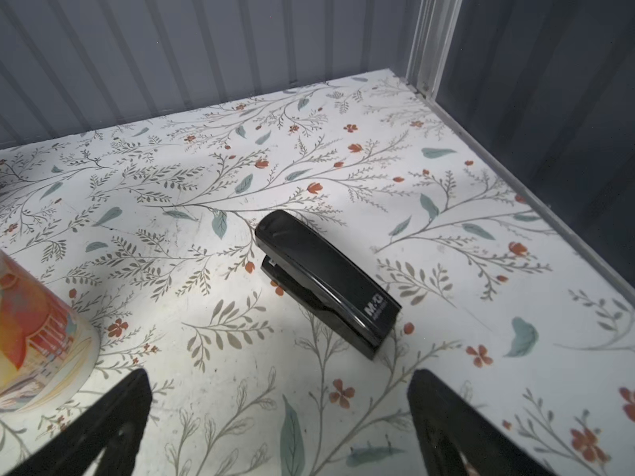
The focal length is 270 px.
What depth does the camera see the point at (493, 452) at, in m?

0.067 m

What's the depth to the point at (334, 201), in m?

0.264 m

What distance is the point at (600, 430) from the camera at, in m?

0.153 m

What's the z-distance of the point at (28, 233) from the camera, in m?

0.251 m

How far away does the point at (299, 124) sit from the point where this was shot, in m?

0.361 m

If I'm looking through this camera, how far away is the point at (386, 340), in m?

0.180 m

